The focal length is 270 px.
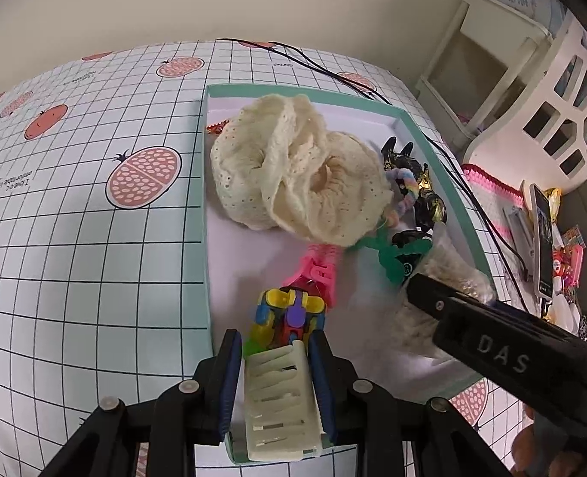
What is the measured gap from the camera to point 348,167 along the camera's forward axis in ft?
0.520

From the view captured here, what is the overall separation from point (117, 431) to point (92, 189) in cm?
19.9

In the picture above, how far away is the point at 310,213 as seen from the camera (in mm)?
136

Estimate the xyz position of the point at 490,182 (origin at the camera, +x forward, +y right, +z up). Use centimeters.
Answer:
(32.6, 31.1, 9.8)

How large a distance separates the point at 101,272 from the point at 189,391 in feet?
0.418

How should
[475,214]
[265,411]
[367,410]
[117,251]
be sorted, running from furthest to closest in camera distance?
1. [475,214]
2. [117,251]
3. [265,411]
4. [367,410]

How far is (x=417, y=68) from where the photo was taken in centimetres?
46.2

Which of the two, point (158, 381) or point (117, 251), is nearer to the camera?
point (158, 381)

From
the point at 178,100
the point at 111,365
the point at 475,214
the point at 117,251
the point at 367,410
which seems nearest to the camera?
the point at 367,410

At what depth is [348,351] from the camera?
0.515 ft

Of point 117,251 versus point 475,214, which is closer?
point 117,251

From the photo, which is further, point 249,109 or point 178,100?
point 178,100

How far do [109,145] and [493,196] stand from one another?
503 millimetres

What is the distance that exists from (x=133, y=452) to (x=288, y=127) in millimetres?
157

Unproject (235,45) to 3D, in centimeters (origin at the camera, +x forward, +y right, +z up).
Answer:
(34.9, -8.7, 33.0)

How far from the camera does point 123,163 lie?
190mm

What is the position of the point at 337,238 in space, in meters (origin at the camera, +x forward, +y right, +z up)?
(0.145, 0.025, 0.000)

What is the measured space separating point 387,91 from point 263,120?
0.326 m

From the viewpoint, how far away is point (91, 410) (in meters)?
0.099

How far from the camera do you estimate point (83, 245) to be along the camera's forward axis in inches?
5.84

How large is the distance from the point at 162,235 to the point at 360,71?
16.53 inches

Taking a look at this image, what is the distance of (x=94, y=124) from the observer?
0.208 m

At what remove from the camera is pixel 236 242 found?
0.175 metres
